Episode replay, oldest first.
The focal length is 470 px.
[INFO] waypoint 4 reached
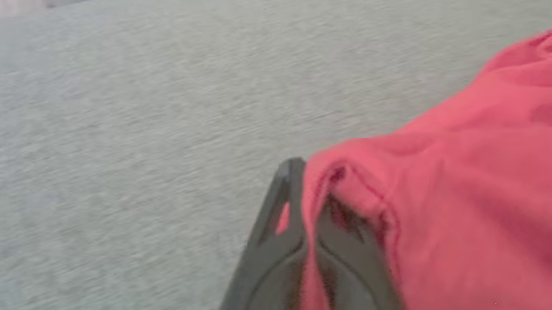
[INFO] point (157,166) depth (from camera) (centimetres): 18
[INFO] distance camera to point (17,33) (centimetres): 25
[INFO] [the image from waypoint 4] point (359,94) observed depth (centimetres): 21
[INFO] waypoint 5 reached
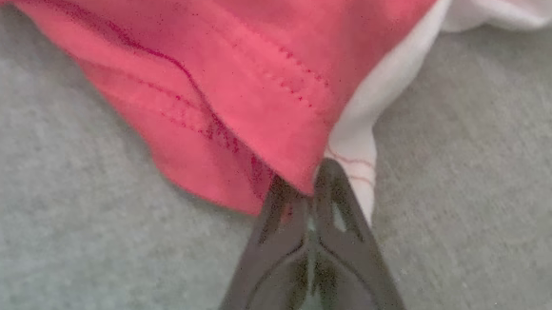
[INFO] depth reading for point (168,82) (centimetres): 11
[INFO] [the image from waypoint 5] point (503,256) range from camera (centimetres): 11
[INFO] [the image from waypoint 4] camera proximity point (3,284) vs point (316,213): point (316,213)
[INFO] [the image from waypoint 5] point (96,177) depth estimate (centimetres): 10
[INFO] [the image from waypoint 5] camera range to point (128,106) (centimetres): 10
